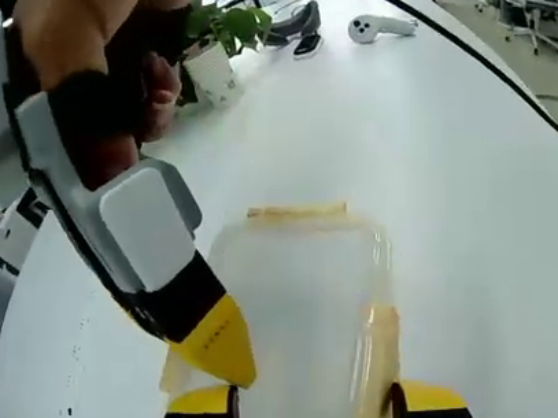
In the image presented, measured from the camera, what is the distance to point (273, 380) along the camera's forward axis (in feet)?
0.589

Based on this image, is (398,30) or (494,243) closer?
(494,243)

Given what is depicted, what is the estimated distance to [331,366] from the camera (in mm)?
171

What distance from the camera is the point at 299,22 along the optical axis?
2.021 ft

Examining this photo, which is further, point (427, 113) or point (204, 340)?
point (427, 113)

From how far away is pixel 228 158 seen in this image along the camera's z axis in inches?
14.85

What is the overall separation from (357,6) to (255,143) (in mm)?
722

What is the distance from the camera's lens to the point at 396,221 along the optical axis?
0.222 metres

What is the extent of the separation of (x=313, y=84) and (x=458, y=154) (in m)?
0.265

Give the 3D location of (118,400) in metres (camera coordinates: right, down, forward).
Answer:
(-0.174, 0.184, 0.215)

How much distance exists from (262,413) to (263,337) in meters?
0.058

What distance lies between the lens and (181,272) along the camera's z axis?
0.262 feet

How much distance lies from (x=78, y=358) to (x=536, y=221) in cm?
52.3

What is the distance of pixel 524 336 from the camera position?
125 mm

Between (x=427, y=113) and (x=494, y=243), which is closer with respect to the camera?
(x=494, y=243)

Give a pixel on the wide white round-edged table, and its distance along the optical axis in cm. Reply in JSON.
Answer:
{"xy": [473, 158], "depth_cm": 23.0}

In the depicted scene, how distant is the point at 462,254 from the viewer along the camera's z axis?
0.594ft

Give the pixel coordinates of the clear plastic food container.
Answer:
(302, 350)

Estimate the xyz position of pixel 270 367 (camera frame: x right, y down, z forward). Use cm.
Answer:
(-0.8, 11.3, 18.6)
